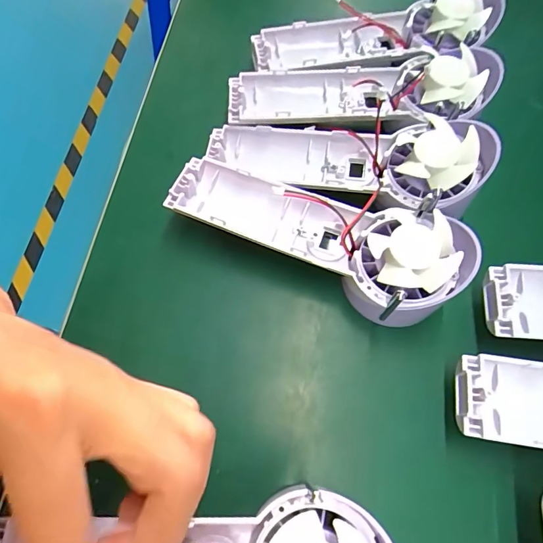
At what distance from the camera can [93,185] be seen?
58.59 inches

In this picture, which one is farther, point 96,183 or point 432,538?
point 96,183

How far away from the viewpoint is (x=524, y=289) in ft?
0.822

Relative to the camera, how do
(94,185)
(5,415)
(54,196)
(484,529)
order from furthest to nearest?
(94,185) > (54,196) > (484,529) > (5,415)

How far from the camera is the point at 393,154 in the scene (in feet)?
0.923

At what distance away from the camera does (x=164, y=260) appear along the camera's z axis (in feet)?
0.944

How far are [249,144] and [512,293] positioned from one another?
0.188 metres

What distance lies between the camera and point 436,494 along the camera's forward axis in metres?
0.231

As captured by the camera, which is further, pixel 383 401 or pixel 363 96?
pixel 363 96

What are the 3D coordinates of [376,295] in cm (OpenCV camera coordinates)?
(5.8, 1.3, 24.2)

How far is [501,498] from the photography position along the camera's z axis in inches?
8.96

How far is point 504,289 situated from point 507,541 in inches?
5.11

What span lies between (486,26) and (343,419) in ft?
0.948

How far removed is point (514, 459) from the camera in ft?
0.759

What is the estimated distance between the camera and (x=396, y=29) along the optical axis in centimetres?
33.7

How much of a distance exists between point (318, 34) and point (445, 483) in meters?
0.311

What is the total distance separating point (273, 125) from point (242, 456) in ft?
0.682

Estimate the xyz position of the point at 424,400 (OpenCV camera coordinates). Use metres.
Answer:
(0.085, 0.072, 0.244)

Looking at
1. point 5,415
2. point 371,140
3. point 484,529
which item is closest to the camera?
point 5,415

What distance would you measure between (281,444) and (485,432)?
0.345ft

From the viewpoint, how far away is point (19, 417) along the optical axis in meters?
0.132

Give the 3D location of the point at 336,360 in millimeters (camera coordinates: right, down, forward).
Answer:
(38, 52, 255)
